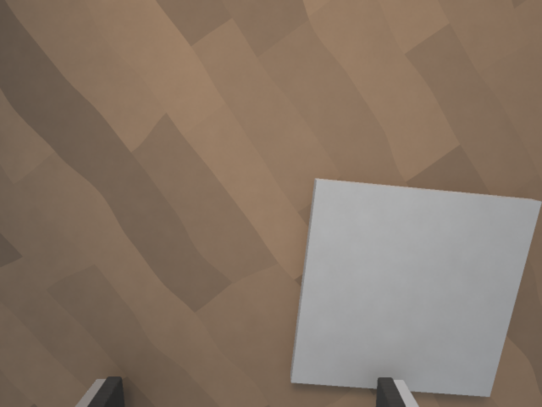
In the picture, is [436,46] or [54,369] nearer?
[436,46]

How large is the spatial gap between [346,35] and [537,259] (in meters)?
0.125

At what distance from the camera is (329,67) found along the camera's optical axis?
13.0 cm

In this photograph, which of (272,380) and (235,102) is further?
(272,380)

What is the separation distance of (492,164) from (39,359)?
0.213 metres

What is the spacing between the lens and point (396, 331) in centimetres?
14.7

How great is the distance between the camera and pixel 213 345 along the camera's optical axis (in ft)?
0.502

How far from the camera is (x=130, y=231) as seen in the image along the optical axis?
5.57 inches

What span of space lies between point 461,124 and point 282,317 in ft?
0.358

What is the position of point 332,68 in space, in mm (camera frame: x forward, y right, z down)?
(130, 23, -51)

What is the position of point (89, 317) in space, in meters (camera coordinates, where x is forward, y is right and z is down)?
(0.149, -0.080, 0.050)

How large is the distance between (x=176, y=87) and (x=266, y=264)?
0.079 metres

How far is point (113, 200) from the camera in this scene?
0.139 m

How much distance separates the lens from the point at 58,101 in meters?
0.130

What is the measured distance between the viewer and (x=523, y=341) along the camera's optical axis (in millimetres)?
156

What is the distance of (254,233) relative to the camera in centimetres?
14.3
